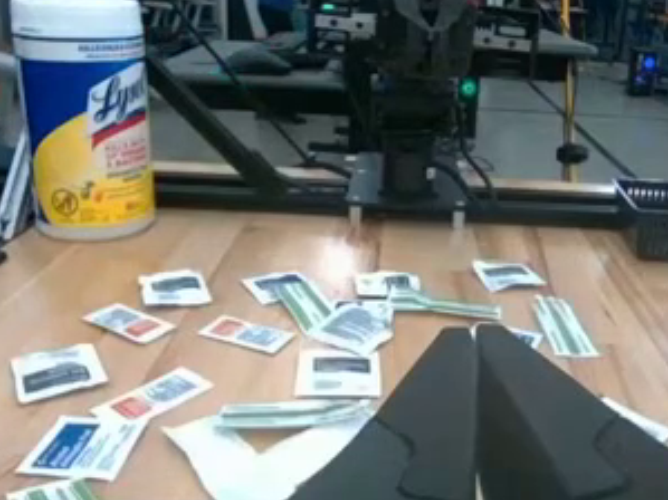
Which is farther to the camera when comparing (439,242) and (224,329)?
(439,242)

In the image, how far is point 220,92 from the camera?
1.232 metres

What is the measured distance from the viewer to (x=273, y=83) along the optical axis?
4.006 ft

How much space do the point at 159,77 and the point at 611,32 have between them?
17.533 feet

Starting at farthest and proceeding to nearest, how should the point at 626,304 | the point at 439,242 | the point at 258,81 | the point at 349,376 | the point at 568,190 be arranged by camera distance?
the point at 258,81
the point at 568,190
the point at 439,242
the point at 626,304
the point at 349,376

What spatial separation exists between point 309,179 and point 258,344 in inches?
13.26

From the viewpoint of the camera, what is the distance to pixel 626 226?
0.703m

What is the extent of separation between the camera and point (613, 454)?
64 millimetres

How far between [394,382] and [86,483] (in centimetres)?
18.4

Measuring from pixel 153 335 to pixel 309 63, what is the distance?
914 millimetres

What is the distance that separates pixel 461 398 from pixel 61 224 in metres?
0.651

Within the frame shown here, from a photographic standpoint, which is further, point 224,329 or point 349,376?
point 224,329

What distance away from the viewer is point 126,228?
2.260 ft

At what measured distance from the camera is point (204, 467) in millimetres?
380

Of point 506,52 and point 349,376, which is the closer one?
point 349,376

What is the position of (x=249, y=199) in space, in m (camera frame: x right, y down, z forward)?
(-0.086, -0.053, 0.771)

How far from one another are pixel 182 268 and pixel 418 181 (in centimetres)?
26.4

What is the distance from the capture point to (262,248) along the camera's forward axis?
2.208 feet

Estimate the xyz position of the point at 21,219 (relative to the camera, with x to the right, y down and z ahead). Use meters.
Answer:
(-0.288, -0.029, 0.703)

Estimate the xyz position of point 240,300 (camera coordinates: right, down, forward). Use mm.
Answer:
(-70, 38, 570)

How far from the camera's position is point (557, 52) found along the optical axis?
120.4cm

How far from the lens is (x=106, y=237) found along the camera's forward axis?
2.232ft

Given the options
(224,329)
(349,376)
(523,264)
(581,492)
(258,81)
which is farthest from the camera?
(258,81)
